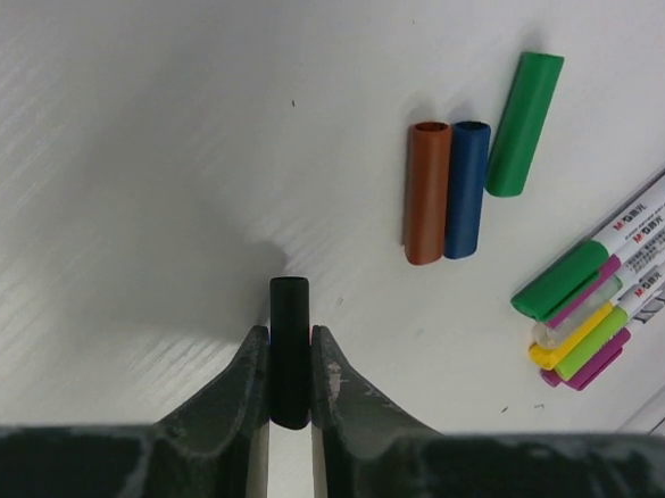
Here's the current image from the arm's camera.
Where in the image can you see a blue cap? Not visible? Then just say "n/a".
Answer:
x=467, y=187
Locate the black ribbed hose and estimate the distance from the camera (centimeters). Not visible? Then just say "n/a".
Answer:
n/a
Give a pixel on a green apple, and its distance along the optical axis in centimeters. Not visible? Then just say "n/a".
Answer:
n/a
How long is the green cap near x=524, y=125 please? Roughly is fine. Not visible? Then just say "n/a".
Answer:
4 cm
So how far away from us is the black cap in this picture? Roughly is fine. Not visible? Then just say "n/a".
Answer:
13 cm
